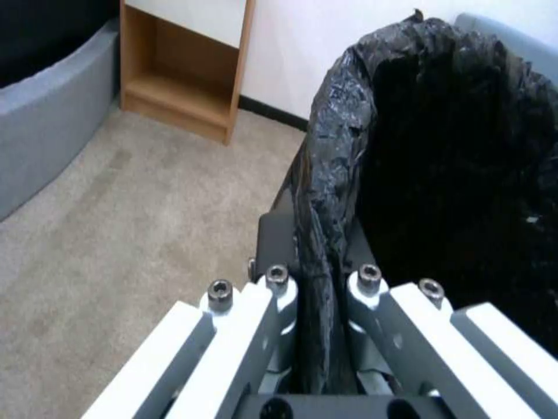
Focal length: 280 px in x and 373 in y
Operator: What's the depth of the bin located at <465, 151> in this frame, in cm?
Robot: approximately 18.9 centimeters
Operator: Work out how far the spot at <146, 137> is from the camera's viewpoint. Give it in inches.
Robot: approximately 37.9 inches
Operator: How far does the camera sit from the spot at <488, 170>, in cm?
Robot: approximately 19.4 centimeters
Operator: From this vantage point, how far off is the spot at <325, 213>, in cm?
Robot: approximately 9.6 centimeters
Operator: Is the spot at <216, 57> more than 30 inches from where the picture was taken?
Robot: yes
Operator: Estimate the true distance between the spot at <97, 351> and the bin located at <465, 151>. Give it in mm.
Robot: approximately 589 millimeters
